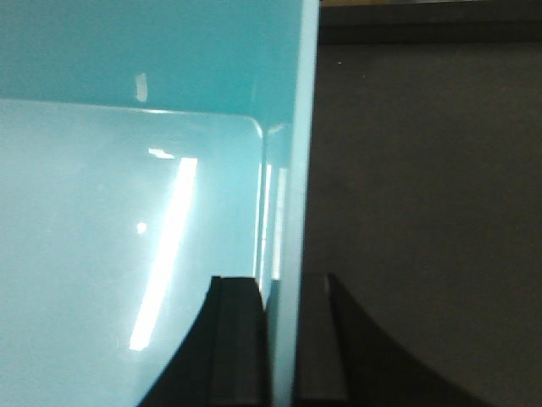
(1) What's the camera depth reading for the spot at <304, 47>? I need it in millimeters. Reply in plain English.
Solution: Close to 108 mm.
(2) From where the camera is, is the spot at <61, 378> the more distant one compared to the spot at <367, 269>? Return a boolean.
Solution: False
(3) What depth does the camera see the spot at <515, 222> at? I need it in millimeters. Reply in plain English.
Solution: 545 mm from the camera.
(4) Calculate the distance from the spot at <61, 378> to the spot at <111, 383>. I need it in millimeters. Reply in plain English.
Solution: It comes to 22 mm.
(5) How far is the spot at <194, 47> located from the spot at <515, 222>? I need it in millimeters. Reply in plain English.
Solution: Approximately 513 mm.
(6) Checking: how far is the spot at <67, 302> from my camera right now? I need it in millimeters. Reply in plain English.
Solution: Approximately 191 mm.
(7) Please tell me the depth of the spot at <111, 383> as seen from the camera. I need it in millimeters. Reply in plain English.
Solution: Maybe 180 mm.
